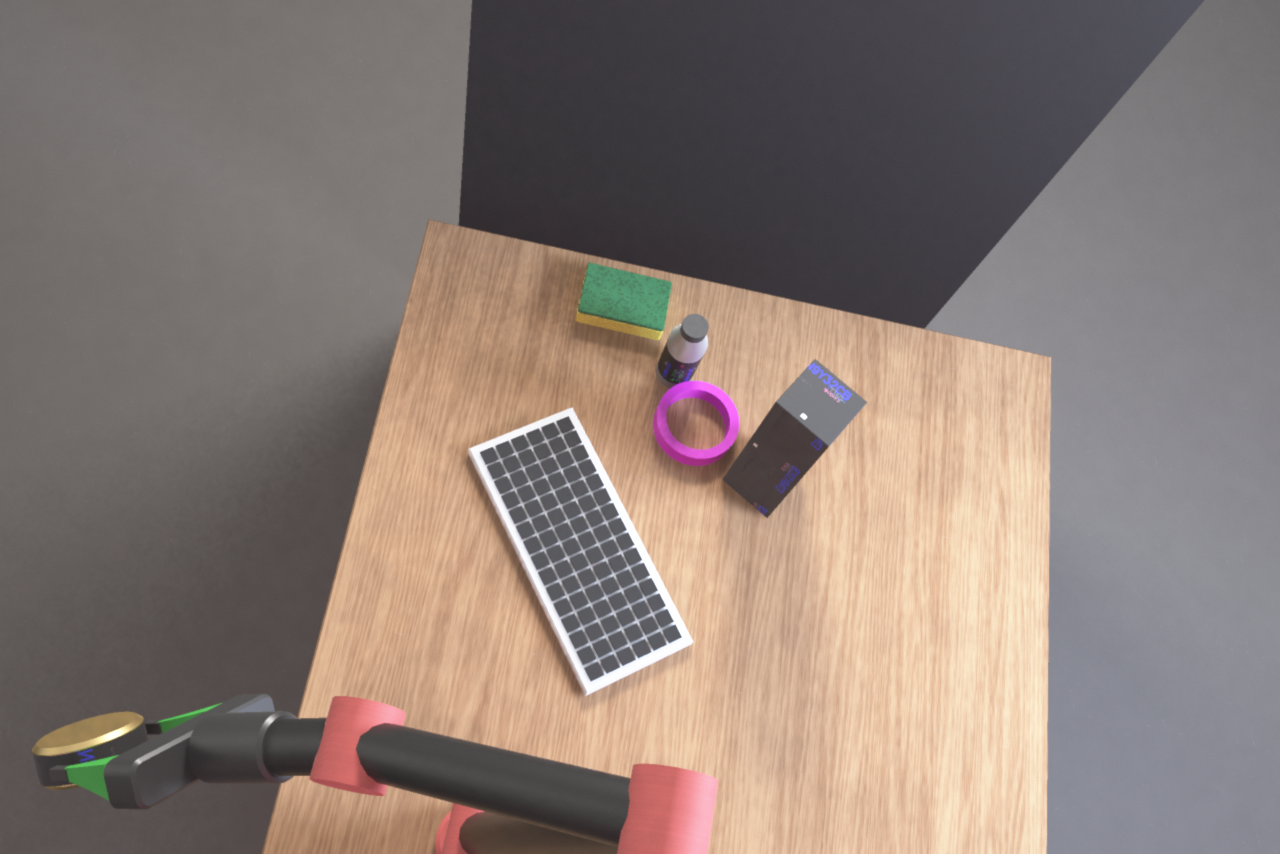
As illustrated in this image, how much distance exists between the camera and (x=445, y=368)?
54.25 inches

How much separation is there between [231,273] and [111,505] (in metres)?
0.485

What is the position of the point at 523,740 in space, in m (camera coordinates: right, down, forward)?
(-0.121, 0.325, 1.234)

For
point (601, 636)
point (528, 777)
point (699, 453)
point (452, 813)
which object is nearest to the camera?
point (528, 777)

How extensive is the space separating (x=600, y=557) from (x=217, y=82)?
1.578 m

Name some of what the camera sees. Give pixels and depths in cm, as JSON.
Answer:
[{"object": "sponge", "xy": [624, 301], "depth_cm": 141.7}, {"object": "can", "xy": [87, 744], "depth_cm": 94.1}]

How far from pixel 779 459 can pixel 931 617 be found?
0.283m

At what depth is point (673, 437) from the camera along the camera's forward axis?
136.8cm

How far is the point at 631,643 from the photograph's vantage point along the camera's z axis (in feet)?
4.193

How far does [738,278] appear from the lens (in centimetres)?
203.0

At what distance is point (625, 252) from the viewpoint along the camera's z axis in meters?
2.008

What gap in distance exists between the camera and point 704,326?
1318 mm

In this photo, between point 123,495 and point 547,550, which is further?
point 123,495

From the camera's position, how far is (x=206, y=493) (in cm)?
206.3

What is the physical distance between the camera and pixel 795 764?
127.3 cm

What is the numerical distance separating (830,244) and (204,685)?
123.9 centimetres

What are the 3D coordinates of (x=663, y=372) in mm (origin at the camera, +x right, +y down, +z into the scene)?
(28, -64, 1396)

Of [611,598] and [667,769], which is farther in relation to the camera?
[611,598]
